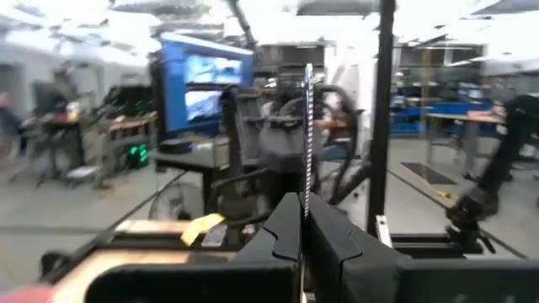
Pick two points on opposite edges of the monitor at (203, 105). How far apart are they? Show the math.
Real span ≈ 12.4 cm
Endpoints: (203, 91), (204, 117)
Span in pixels = √((204 - 203)² + (117 - 91)²) = 26 px
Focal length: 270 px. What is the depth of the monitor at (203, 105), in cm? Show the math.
Distance = focal length · real span / span in pixels = 270 · 12.4 / 26 = 128.8 cm
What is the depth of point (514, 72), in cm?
427.8
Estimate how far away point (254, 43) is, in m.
4.65
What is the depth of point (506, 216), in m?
3.35
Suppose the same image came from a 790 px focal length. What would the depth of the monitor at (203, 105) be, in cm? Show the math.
Distance = focal length · real span / span in pixels = 790 · 12.4 / 26 = 376.8 cm
